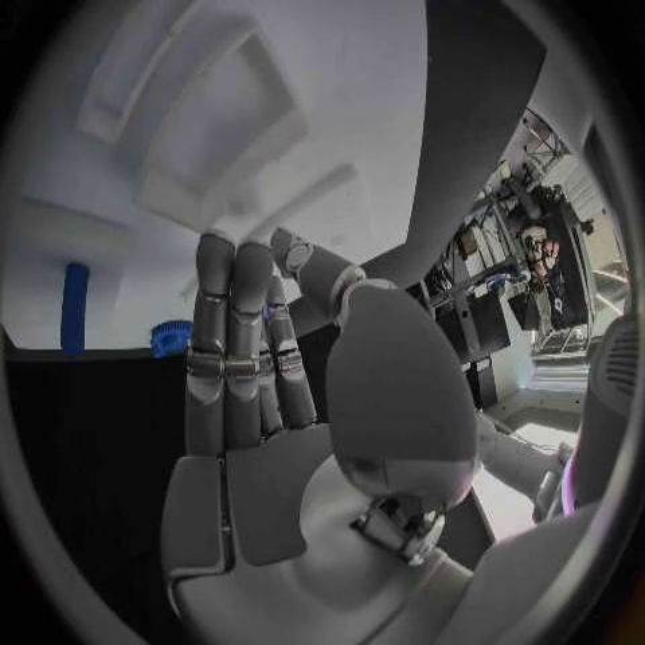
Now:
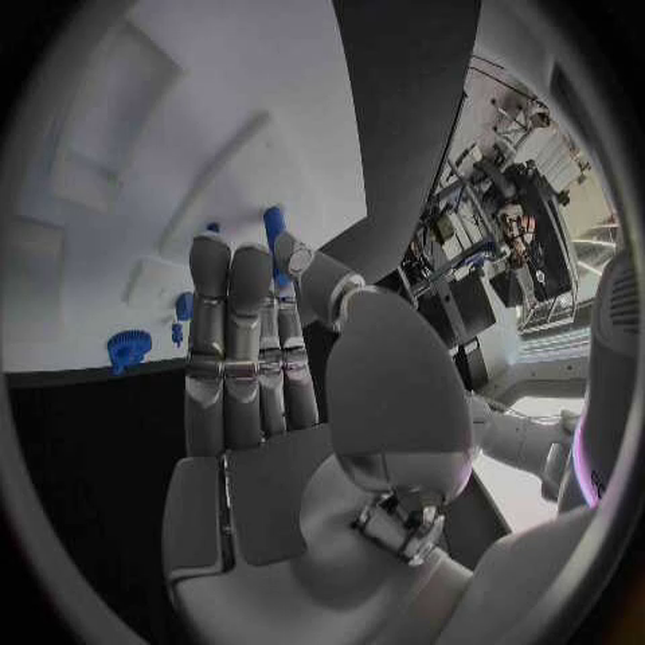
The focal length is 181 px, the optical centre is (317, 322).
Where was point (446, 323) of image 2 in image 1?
[462, 338]
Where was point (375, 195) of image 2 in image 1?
[417, 222]
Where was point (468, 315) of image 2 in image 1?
[483, 333]
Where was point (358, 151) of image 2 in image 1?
[413, 190]
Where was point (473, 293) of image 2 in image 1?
[491, 312]
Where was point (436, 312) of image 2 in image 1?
[452, 325]
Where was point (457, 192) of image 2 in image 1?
[484, 209]
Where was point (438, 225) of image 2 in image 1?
[462, 238]
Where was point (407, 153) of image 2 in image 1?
[451, 192]
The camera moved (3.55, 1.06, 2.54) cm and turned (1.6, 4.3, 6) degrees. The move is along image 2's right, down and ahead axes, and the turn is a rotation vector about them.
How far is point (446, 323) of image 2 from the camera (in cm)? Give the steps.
In image 1: (462, 338)
Lens distortion: too large to triangulate
Depth by eye ≈ 96.2 cm
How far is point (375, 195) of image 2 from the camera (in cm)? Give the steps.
In image 1: (417, 222)
Lens distortion: too large to triangulate
Depth by eye ≈ 19.5 cm
